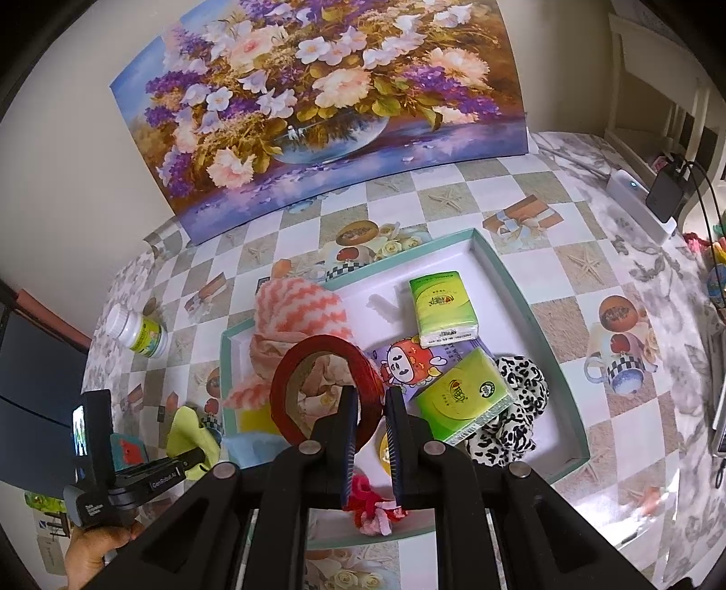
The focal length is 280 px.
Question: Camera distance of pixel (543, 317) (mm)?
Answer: around 219 mm

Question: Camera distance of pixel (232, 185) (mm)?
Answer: around 388 mm

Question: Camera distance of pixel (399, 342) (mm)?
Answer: around 229 mm

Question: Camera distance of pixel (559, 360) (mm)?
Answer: around 195 mm

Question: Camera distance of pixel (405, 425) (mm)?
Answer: around 88 mm

